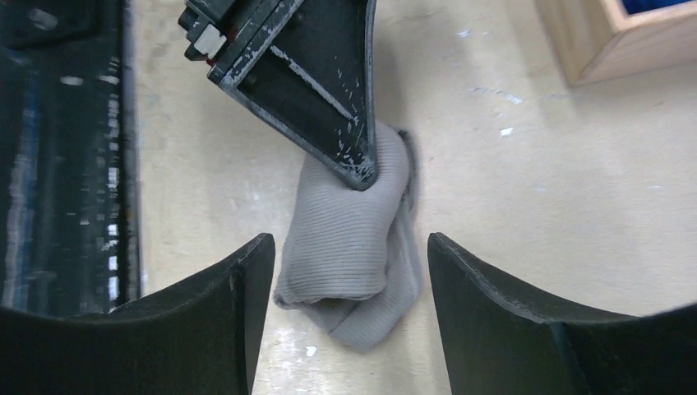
How much further along its pointing direction must the tool tip go to reach the level of the pale wooden divided box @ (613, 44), in centimetres? -> ~8.4 centimetres
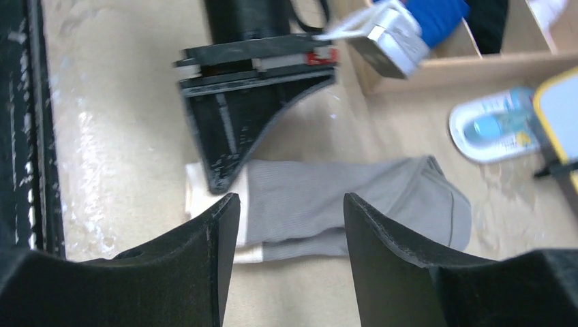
How much further along its pointing direction must the tool tip go to reach the level of the grey fabric @ (298, 190), in centimetres? -> ~5.7 centimetres
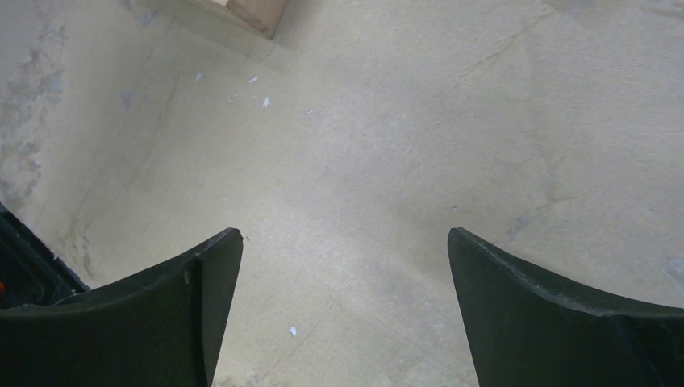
How much further along its pointing direction must the tool tip go to reach the level of the pale wooden divided box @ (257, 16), in centimetres? -> ~16.0 centimetres
